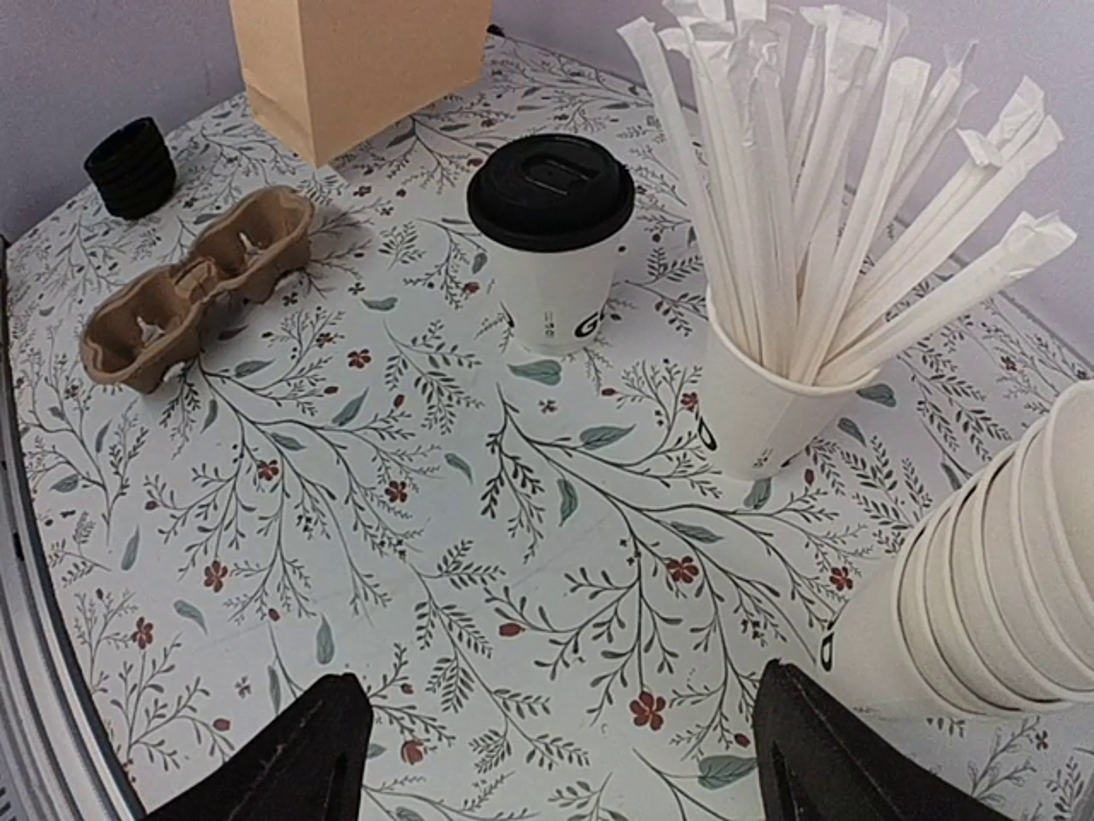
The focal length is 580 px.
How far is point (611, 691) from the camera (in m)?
0.258
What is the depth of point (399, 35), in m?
0.403
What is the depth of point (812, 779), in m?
0.070
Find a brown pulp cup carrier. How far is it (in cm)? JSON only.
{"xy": [264, 223], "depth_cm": 42.9}
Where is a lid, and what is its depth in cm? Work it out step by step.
Location: (549, 192)
Edges: (469, 193), (633, 193)
Size in pixels = 633 − 469 = 164 px
True size ≈ 8.5 cm
Distance = focal length × true size / size in pixels = 580 × 8.5 / 164 = 30.1 cm
